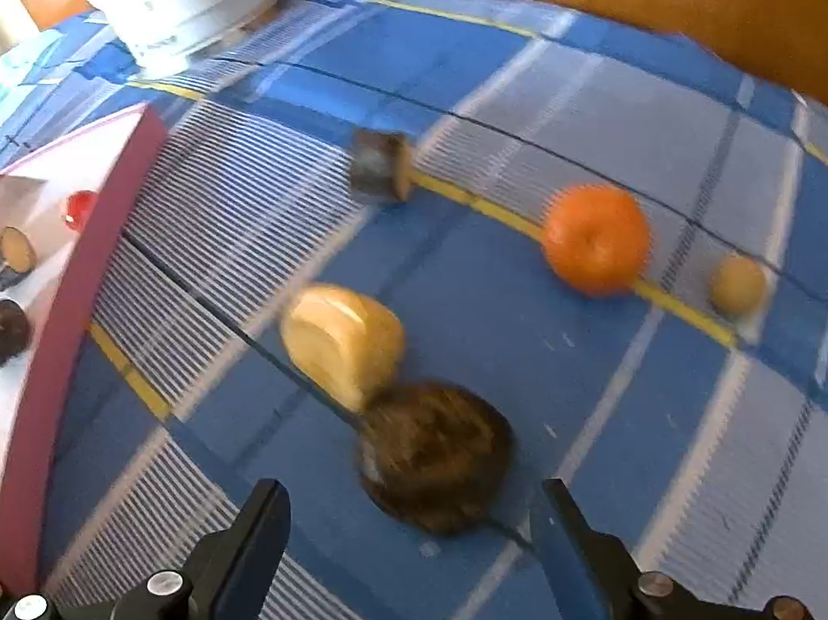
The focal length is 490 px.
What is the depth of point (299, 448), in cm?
17.3
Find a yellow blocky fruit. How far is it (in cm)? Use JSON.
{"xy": [341, 337], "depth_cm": 15.7}
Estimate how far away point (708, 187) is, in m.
0.194
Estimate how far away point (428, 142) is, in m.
0.231
